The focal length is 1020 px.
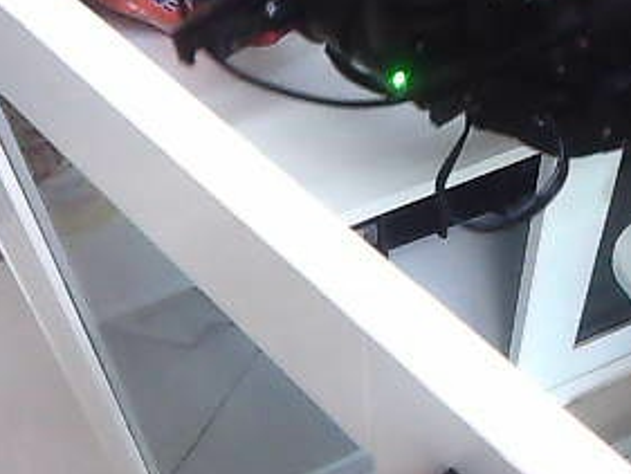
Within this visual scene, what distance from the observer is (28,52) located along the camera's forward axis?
1.022 feet

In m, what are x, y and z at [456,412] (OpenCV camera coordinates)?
(0.030, 0.037, 0.216)

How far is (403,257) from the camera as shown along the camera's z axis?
1221 millimetres

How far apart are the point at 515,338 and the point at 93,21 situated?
31.48 inches

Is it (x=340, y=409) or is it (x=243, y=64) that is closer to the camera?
(x=340, y=409)

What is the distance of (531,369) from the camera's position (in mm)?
1083

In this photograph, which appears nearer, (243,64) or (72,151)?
(72,151)

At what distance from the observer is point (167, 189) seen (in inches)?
11.09

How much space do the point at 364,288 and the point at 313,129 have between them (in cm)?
57.1

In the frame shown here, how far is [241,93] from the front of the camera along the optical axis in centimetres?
82.5

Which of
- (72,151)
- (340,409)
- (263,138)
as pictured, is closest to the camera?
(340,409)

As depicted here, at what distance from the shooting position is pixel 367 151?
2.556 ft

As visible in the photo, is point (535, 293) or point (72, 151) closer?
point (72, 151)

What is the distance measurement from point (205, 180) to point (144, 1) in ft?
1.850

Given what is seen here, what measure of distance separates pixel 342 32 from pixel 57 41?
22.0cm

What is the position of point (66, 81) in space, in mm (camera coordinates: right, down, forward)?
(-73, -46, 300)

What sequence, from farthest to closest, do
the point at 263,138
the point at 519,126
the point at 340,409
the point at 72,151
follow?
1. the point at 263,138
2. the point at 519,126
3. the point at 72,151
4. the point at 340,409

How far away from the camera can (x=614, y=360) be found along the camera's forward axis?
45.09 inches

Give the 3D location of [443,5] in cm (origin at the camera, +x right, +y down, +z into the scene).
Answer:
(5.4, -9.8, 42.5)

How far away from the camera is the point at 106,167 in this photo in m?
0.316

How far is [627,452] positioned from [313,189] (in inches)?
23.16

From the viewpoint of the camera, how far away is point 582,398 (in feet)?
3.902

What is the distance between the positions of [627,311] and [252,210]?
0.880 m
